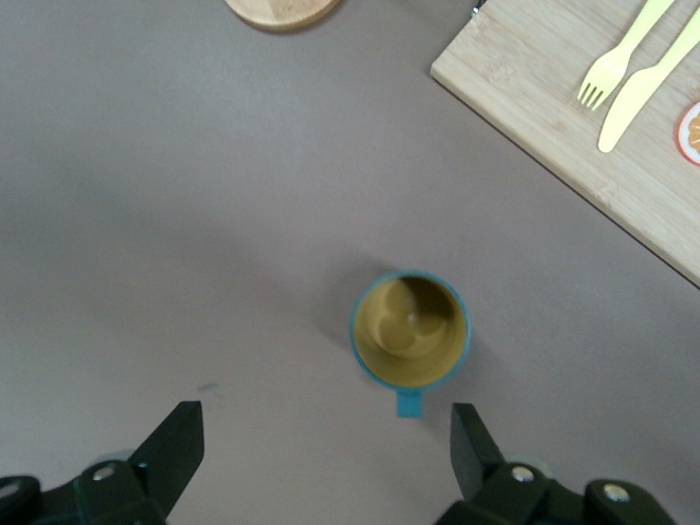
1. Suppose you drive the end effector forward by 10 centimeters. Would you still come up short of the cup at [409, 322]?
yes
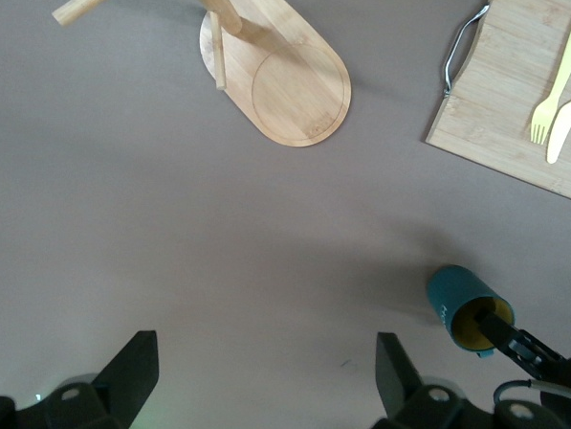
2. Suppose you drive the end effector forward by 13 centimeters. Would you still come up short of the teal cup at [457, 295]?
yes
